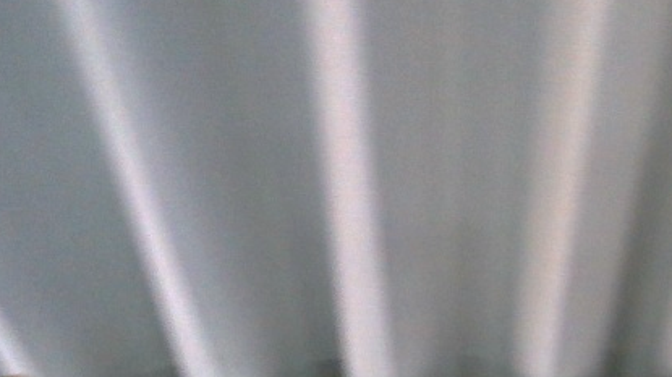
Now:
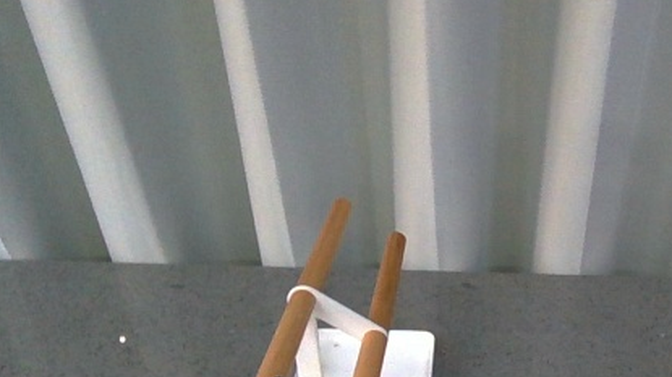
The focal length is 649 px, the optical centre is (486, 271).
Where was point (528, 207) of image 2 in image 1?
[324, 324]
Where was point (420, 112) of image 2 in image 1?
[154, 233]
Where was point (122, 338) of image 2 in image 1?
out of view
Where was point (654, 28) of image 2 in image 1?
[439, 131]
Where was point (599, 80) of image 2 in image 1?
[374, 195]
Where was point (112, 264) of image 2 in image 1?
out of view
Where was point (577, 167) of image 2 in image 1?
[364, 289]
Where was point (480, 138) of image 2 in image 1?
[244, 255]
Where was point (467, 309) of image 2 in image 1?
out of view
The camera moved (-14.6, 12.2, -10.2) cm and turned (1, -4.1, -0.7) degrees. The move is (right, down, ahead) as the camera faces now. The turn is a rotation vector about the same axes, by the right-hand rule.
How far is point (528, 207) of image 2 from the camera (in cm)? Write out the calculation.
Same point in image 1: (324, 324)
Lens distortion: small
Corrected for the turn = (324, 324) rotated by (-1, 4.1, 0.7) degrees = (372, 333)
Parallax in x = 372 - 528 = -156 px
Pixels from centre = 372 - 486 = -114 px
Depth = (focal length · move right - pixels from centre · move ahead) / parallax = (649 · (-14.6) - (-114) · (-10.2)) / (-156) = (-9475.4 - 1162.8) / (-156) = -10638.2 / (-156) = 68.2 cm
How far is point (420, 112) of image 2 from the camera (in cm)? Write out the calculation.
Same point in image 1: (154, 233)
Lens distortion: small
Corrected for the turn = (154, 233) rotated by (-1, 4.1, 0.7) degrees = (211, 242)
Parallax in x = 211 - 420 = -209 px
Pixels from centre = 211 - 486 = -275 px
Depth = (focal length · move right - pixels from centre · move ahead) / parallax = (649 · (-14.6) - (-275) · (-10.2)) / (-209) = (-9475.4 - 2805) / (-209) = -12280.4 / (-209) = 58.8 cm
